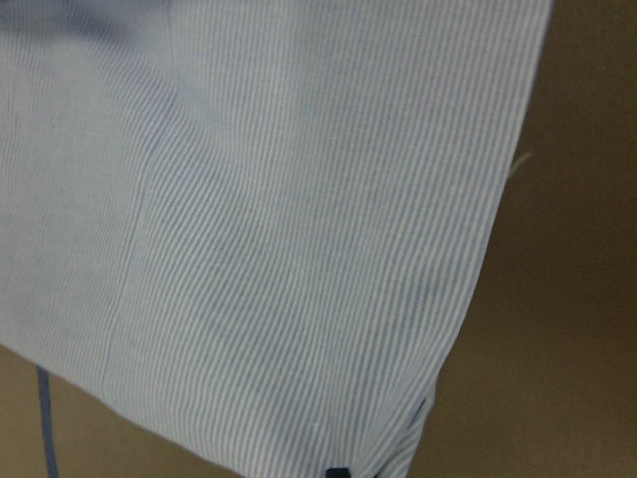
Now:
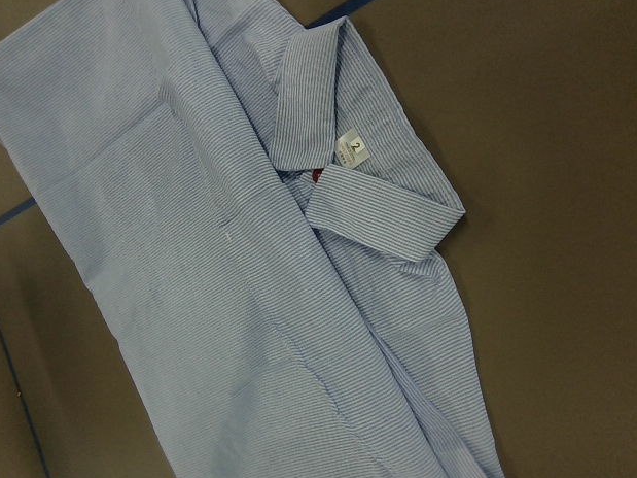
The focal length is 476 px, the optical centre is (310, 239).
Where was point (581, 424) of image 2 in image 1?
out of view
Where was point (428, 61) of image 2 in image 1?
out of view
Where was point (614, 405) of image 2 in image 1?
out of view
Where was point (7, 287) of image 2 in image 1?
out of view
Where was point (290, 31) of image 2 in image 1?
out of view
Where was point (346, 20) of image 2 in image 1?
out of view
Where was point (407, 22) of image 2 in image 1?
out of view
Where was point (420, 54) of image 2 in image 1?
out of view
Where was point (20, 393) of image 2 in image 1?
out of view
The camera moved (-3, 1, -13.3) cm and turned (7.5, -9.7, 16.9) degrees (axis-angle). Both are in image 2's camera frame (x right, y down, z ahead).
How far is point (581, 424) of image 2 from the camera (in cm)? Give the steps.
Match in image 1: out of view, so can't triangulate
Depth by eye ≈ 30.7 cm
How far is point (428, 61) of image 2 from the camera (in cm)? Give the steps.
Match in image 1: out of view, so can't triangulate
Depth by eye ≈ 31.9 cm
